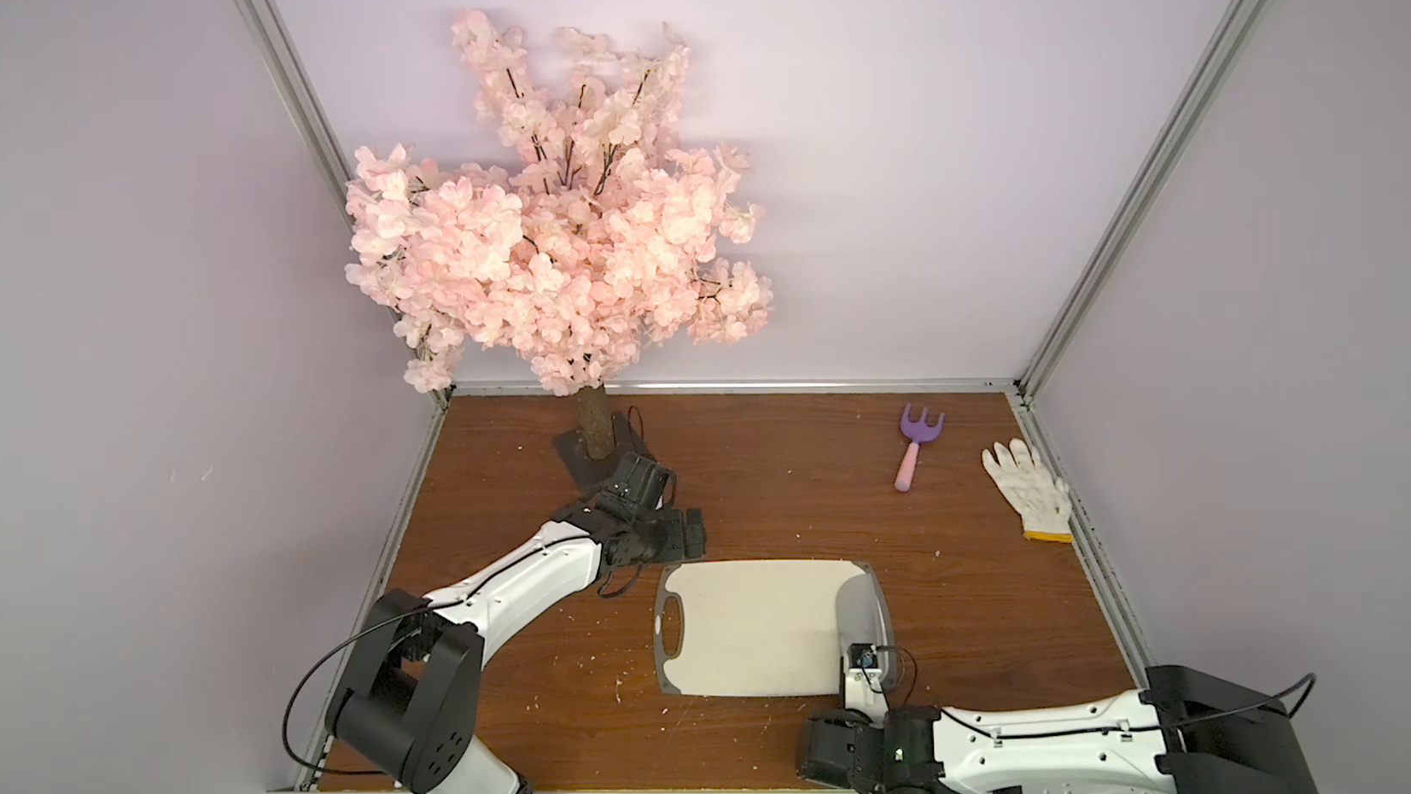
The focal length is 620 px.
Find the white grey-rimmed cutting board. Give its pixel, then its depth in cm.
(756, 629), 91.8 cm
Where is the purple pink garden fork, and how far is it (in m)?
(922, 430), 1.151 m
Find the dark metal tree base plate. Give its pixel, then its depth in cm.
(591, 473), 110.6 cm
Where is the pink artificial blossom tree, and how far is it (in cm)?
(566, 250), 73.6 cm
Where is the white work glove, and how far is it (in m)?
(1042, 502), 1.053 m
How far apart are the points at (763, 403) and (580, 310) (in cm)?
54.5
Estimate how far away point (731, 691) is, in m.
0.856
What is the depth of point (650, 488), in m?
0.722
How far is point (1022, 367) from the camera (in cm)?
125.0
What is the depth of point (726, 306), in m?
0.835
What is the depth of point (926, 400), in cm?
122.4
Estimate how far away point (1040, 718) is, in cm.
50.9
